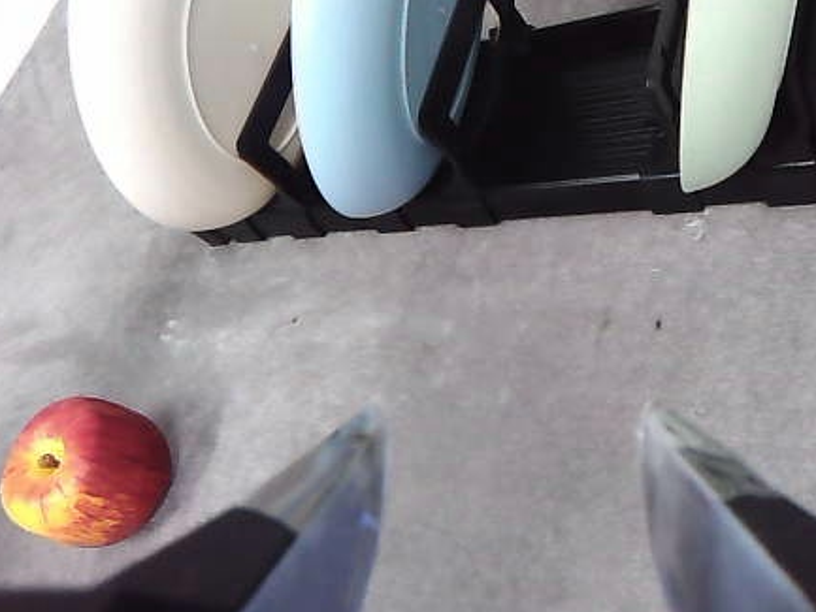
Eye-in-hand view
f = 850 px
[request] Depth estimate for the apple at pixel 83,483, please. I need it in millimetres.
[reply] 404 mm, roughly.
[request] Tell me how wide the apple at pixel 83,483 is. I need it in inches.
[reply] 2.9 in or so.
